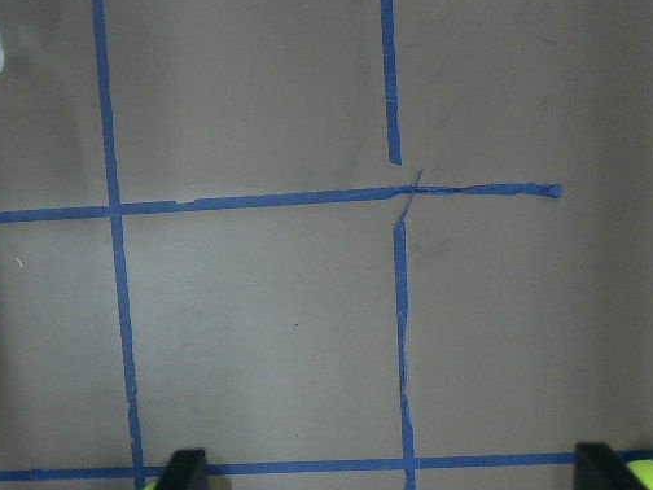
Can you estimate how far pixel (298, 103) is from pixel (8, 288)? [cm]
30.8 centimetres
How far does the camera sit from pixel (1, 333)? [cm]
55.0 centimetres
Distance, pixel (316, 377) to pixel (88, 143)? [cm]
28.5 centimetres
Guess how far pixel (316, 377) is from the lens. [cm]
53.3 centimetres
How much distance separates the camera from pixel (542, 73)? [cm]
49.3 centimetres
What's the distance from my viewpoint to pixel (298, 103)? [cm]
51.0 centimetres
